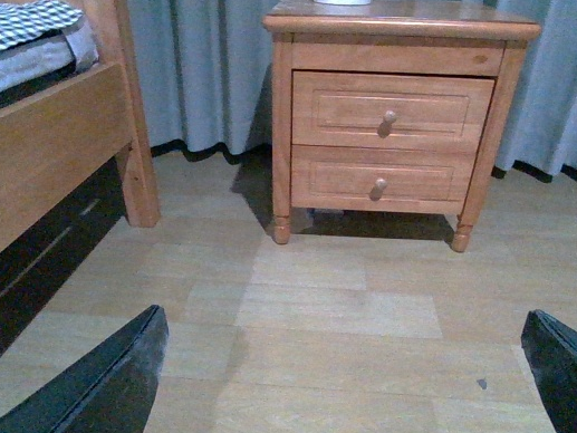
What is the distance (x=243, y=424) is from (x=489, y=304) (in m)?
0.53

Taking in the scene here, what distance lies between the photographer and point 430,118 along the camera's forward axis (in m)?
0.84

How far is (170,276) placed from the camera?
35.96 inches

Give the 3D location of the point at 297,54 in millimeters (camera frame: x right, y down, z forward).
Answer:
(16, -286, 793)

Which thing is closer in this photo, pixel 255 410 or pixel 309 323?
pixel 255 410

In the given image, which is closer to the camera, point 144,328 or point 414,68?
point 144,328

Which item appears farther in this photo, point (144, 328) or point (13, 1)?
point (13, 1)

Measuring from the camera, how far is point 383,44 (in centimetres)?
77.2

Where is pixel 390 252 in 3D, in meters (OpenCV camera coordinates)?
(0.231, 0.083, 1.003)

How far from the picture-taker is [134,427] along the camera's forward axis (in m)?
0.09

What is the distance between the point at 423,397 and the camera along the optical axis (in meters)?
0.66

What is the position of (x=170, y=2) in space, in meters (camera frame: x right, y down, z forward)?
(-0.297, -0.536, 1.141)

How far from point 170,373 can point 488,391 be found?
1.629 feet

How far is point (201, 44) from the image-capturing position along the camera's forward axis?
1170 millimetres

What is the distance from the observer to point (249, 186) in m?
1.28

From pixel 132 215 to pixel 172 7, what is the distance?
537 mm

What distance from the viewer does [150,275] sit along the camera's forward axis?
0.92m

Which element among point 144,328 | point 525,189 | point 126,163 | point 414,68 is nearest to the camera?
point 144,328

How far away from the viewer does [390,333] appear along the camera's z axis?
780 mm

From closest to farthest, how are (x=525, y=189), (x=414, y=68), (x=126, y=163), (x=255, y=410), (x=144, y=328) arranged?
(x=144, y=328) < (x=255, y=410) < (x=414, y=68) < (x=126, y=163) < (x=525, y=189)

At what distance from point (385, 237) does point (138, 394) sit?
101.0cm

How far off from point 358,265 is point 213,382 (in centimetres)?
41.6
